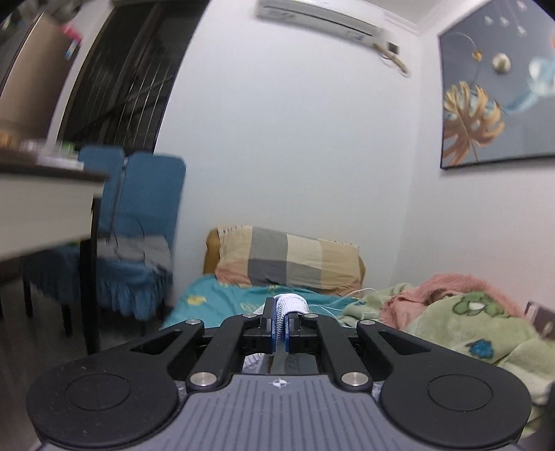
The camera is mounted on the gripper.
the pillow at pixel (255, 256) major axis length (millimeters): 733
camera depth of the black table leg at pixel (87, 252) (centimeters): 72.5
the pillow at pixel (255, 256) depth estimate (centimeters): 121.8
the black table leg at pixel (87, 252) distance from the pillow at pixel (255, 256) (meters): 0.745
